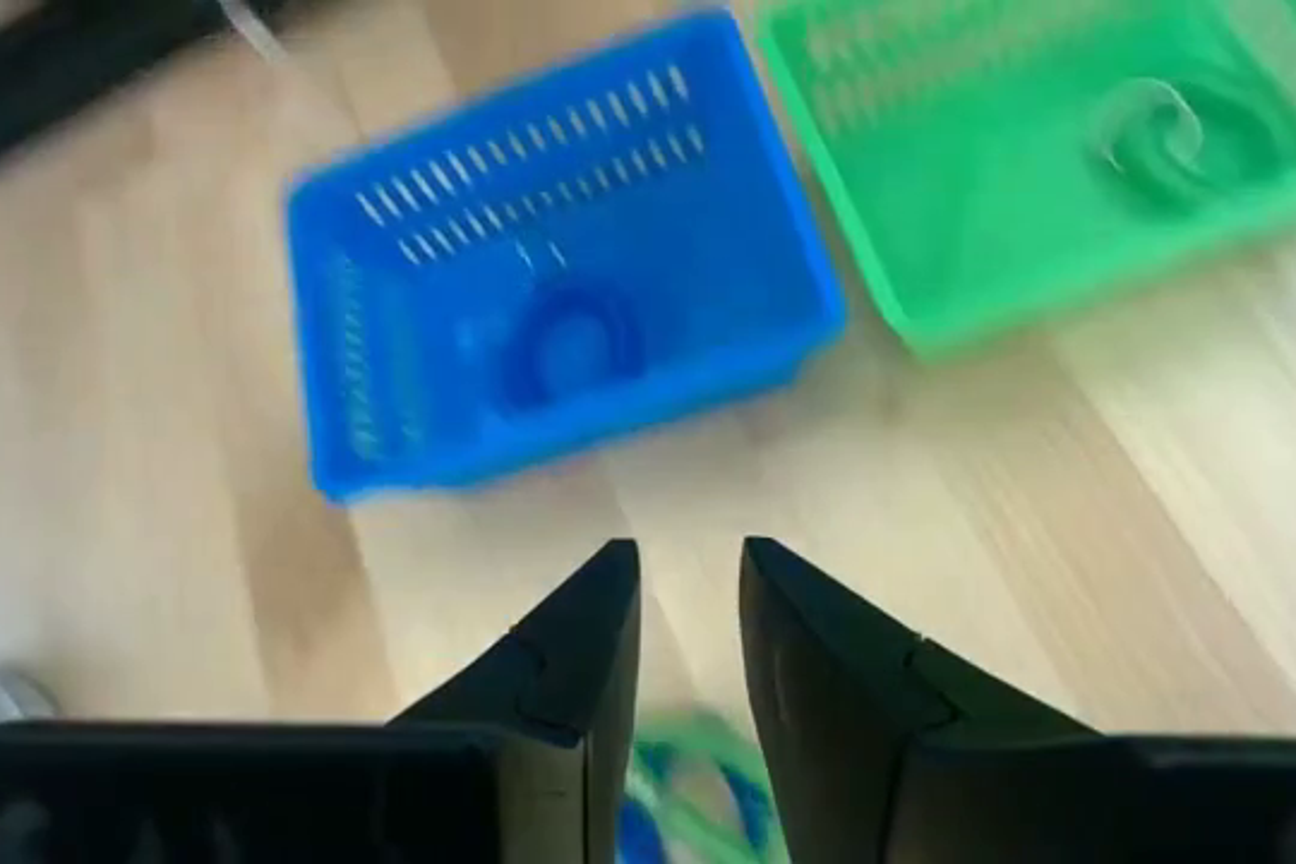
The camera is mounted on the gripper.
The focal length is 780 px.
teleop here, will the blue basket fit between the pads at 9 centimetres open?
Nope
I want to know how far the blue basket is from the camera. Use centimeters. Number only.
28.0
